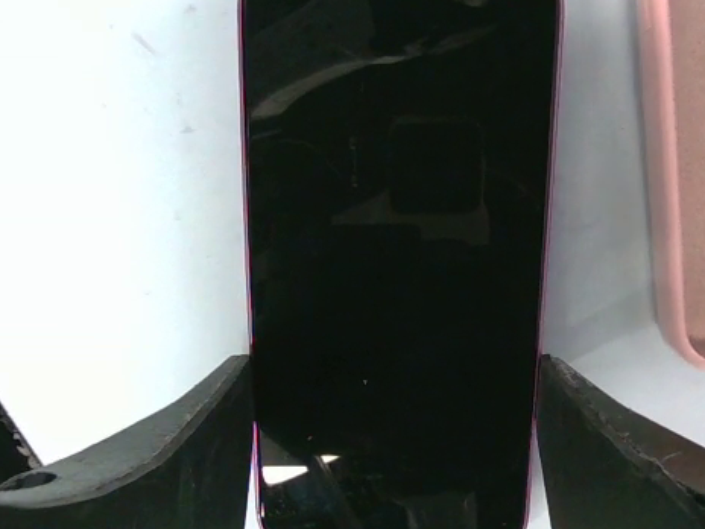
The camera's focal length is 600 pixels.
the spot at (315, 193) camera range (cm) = 13.6
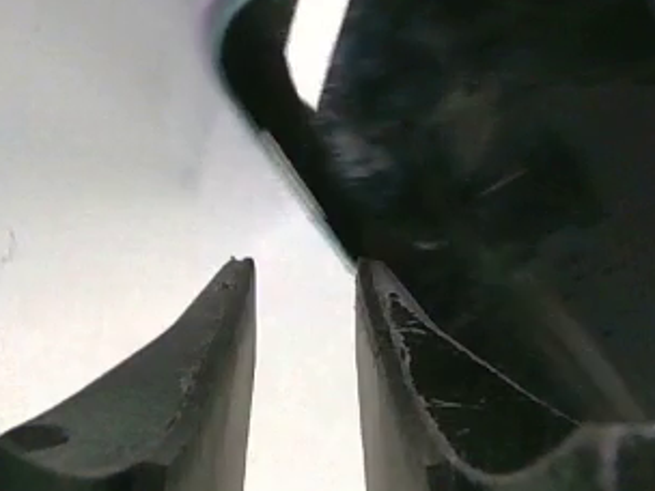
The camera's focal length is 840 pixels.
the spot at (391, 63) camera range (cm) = 14.7
